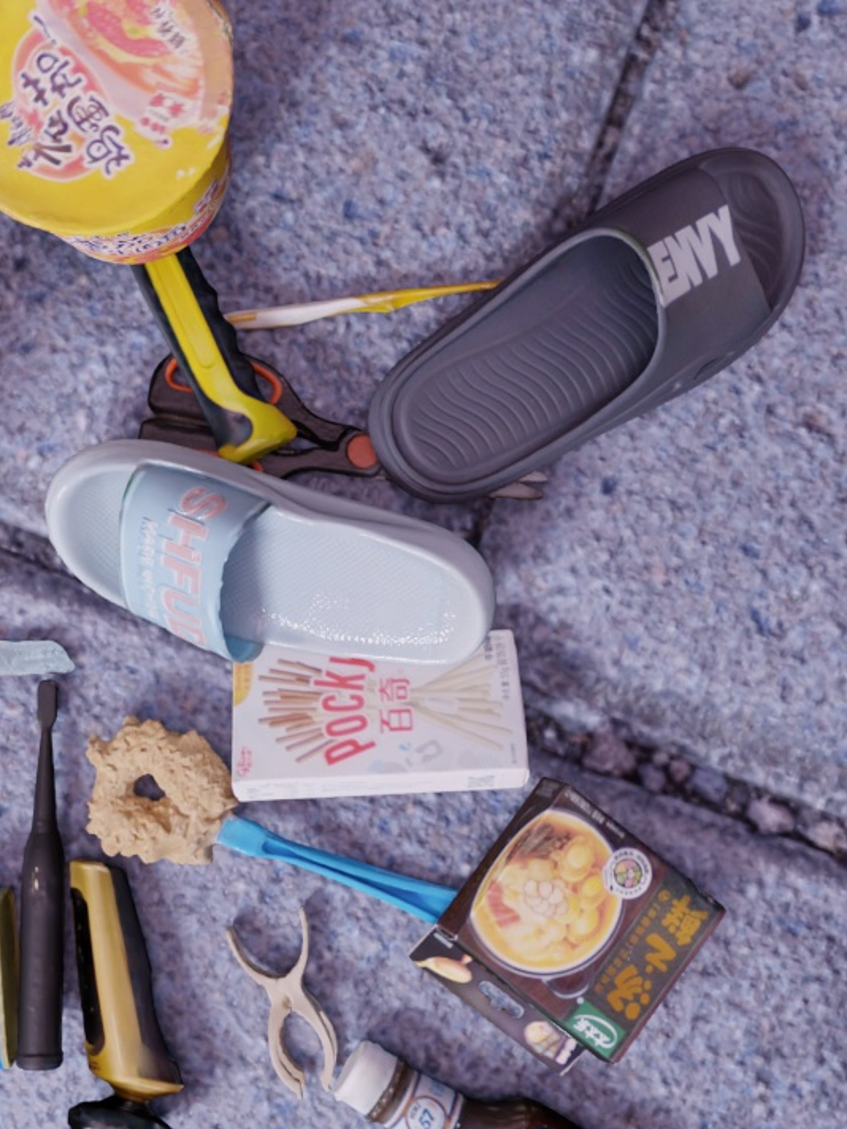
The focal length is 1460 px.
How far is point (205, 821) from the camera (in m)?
0.79
